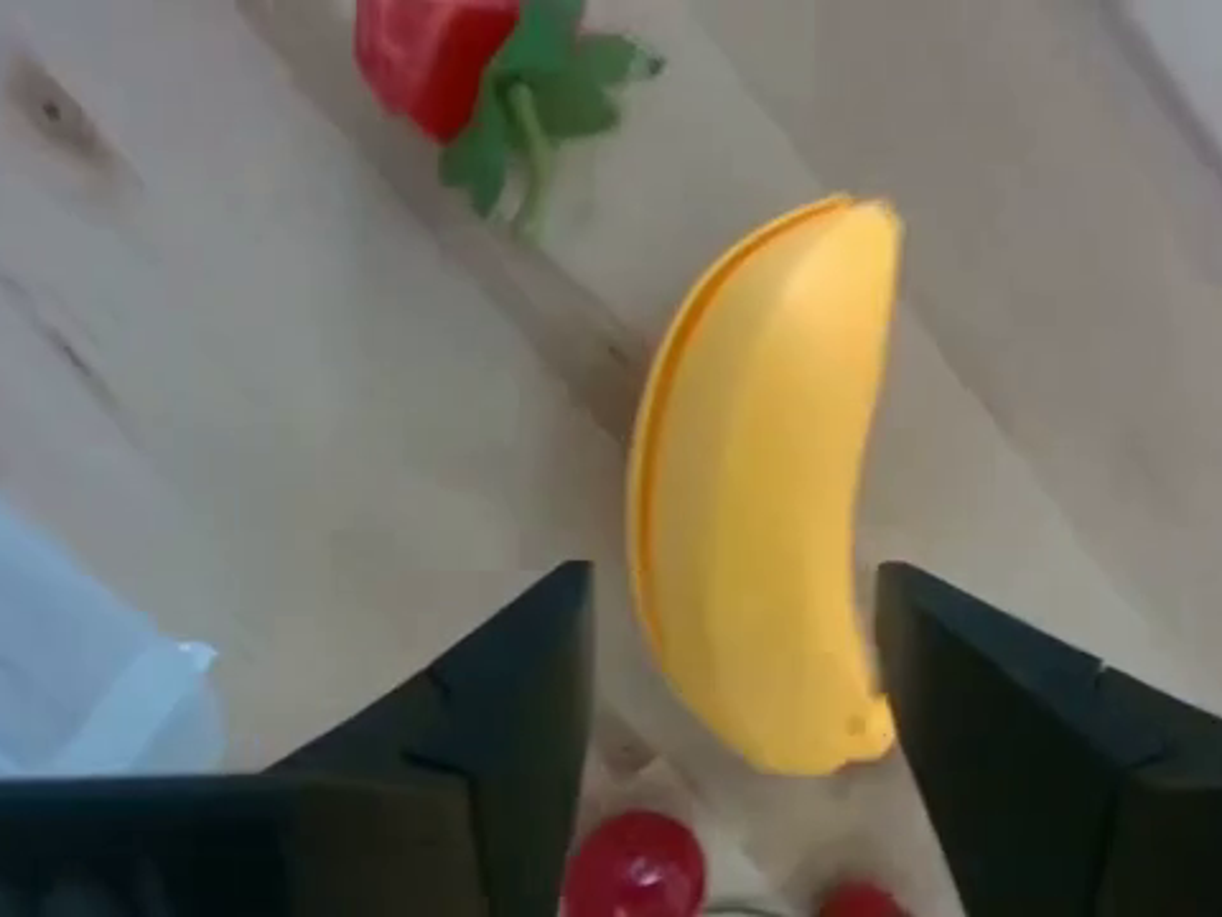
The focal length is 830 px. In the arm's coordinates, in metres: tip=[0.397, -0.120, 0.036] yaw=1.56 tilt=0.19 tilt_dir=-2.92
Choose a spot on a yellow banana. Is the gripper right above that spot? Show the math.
Yellow banana: at (765, 480)
Where the gripper would land: (754, 559)
Offset right in the picture ≈ 0.002 m
Offset up in the picture ≈ 0.012 m
Picture right, in the arm's axes = (cos(yaw), sin(yaw)) = (cos(1.56), sin(1.56)) = (0.011, 1.000)
Picture up, in the arm's axes = (-sin(yaw), cos(yaw)) = (-1.000, 0.011)
Move = offset right × picture right + offset up × picture up = 0.002 × (0.011, 1.000) + 0.012 × (-1.000, 0.011) = (-0.012, 0.002) m
New position = tip + move = (0.397, -0.120) + (-0.012, 0.002) = (0.385, -0.118) m
Length of the move = √((-0.012)² + 0.002²) = 0.012 m
Lined up (within 0.02 m)? 0.012 < 0.02, so yes
